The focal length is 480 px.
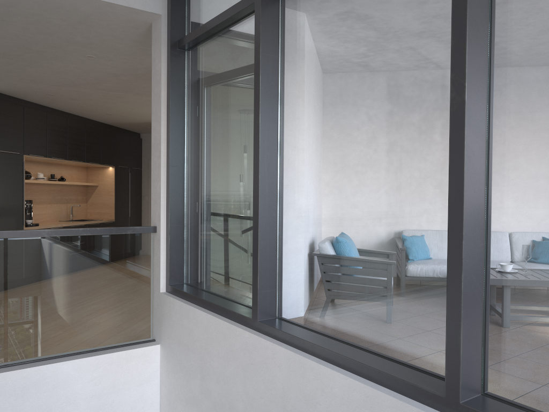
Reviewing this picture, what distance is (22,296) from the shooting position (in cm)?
318

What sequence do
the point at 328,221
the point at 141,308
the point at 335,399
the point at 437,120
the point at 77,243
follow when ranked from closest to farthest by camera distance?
the point at 437,120 < the point at 335,399 < the point at 328,221 < the point at 77,243 < the point at 141,308

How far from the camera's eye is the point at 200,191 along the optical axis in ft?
11.3

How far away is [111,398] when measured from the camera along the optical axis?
3431 millimetres

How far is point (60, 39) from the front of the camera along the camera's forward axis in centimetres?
419

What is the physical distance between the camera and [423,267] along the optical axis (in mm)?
1858

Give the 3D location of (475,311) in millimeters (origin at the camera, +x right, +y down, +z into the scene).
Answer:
(689, 363, 1628)

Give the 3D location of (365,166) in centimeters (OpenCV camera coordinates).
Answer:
(40, -18, 211)

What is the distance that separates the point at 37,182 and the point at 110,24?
15.4ft

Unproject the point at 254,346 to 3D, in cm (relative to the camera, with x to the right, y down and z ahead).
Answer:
(-10, 75, 254)

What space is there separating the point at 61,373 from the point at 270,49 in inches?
99.6

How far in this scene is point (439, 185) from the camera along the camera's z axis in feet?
5.89

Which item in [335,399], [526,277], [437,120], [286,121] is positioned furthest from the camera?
[286,121]

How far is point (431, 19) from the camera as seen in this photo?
71.7 inches

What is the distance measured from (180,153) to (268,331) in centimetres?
169

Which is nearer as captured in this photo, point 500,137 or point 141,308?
point 500,137

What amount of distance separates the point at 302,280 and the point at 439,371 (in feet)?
2.83

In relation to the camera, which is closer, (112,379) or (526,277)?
(526,277)

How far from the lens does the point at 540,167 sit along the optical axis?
1.49 meters

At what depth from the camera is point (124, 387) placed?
11.4 ft

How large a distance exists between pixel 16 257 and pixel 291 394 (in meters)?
2.07

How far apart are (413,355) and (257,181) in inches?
47.2
